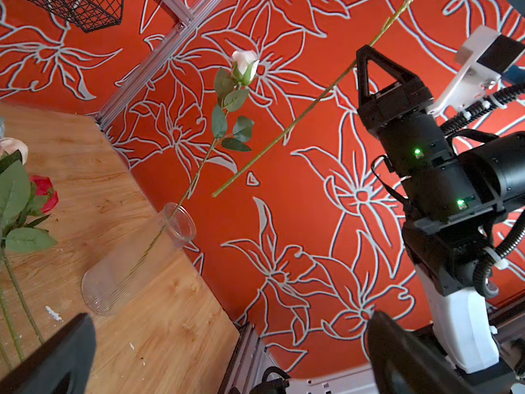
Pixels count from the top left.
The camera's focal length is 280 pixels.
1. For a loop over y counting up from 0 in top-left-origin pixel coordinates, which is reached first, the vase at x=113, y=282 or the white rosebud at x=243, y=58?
the white rosebud
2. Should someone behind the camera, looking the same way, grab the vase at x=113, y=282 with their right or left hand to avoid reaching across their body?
left
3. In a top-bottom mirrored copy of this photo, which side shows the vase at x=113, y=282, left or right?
left
